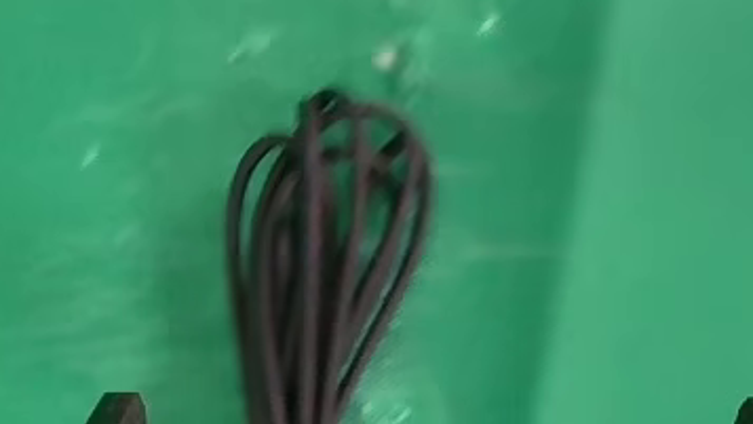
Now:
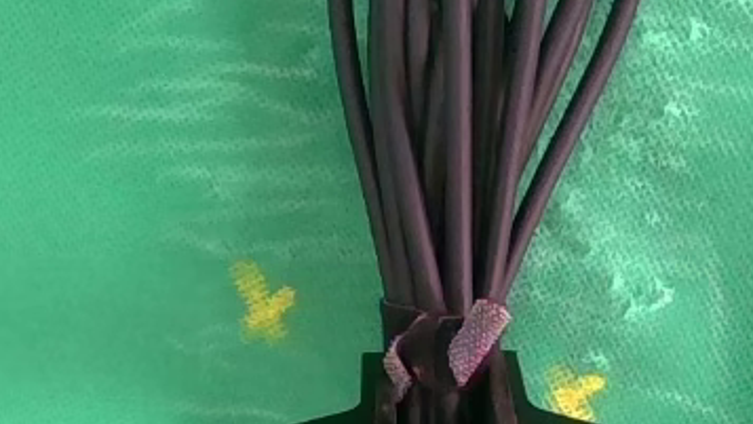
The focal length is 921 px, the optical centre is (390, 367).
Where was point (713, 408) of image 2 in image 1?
out of view
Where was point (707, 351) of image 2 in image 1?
out of view
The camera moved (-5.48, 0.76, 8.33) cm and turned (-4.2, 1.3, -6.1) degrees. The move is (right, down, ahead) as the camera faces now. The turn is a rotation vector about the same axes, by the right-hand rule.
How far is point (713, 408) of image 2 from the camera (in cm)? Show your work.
In image 1: out of view, so can't triangulate
Estimated depth ≈ 17.7 cm
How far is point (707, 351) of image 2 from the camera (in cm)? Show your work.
In image 1: out of view, so can't triangulate
Estimated depth ≈ 17.4 cm
